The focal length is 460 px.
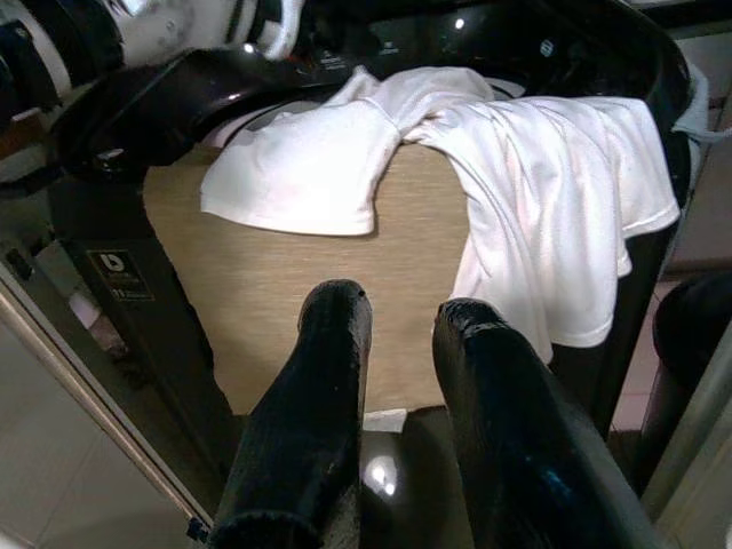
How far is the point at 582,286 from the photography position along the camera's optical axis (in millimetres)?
362

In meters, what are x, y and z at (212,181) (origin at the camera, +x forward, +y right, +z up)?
(0.380, -0.128, 0.074)

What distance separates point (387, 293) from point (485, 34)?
1.348 ft

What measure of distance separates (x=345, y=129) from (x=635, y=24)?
0.901 ft

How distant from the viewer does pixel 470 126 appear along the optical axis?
341 mm

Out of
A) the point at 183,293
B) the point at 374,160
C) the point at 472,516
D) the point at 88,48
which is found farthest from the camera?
the point at 183,293

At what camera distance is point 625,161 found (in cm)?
34.6

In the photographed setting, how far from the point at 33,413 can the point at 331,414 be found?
20.76 inches

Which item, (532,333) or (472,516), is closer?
(472,516)

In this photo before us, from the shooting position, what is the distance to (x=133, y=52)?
0.29m

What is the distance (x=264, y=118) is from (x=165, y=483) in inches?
20.53

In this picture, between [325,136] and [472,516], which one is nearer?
[472,516]

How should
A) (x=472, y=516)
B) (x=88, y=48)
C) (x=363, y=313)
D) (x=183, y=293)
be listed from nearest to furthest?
(x=472, y=516) < (x=363, y=313) < (x=88, y=48) < (x=183, y=293)

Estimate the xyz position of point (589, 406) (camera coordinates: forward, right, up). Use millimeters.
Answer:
(538, 259, -158)

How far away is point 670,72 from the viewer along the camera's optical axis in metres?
0.36

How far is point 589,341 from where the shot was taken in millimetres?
378

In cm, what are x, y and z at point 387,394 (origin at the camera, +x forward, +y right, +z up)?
(48.4, 2.0, -12.8)

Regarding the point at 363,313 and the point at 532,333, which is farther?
the point at 532,333

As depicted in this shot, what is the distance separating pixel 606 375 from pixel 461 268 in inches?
9.73

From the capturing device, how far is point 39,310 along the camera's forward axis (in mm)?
431

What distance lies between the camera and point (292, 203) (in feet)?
1.21

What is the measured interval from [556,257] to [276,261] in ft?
0.76

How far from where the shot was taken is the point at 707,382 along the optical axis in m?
0.45
